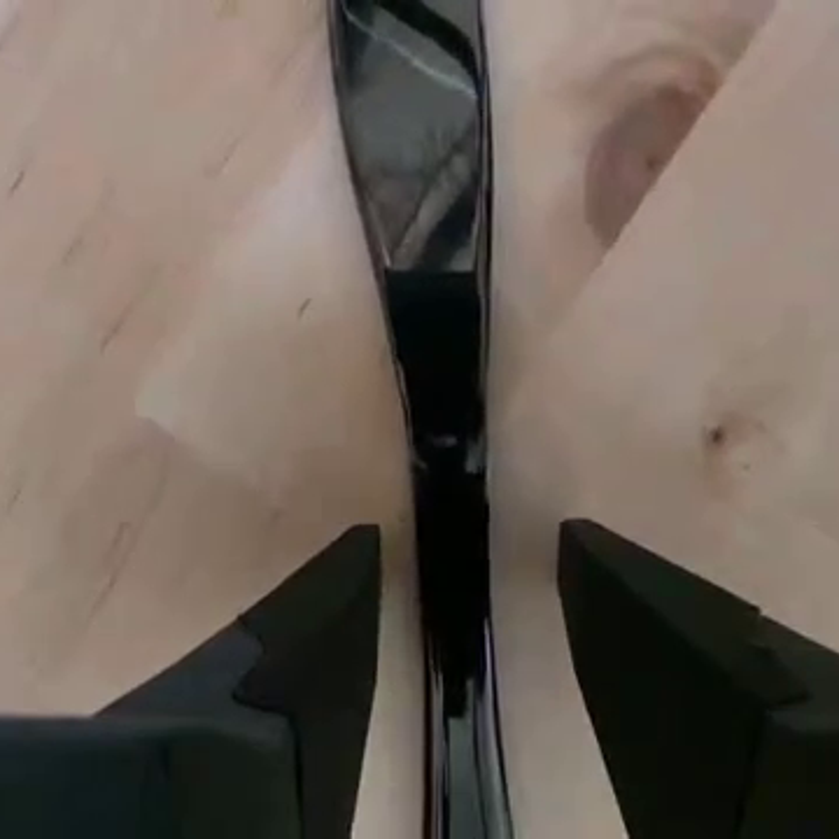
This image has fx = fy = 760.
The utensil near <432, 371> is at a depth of 10.6 cm.
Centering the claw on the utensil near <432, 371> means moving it 0.6 cm left and 2.6 cm up.
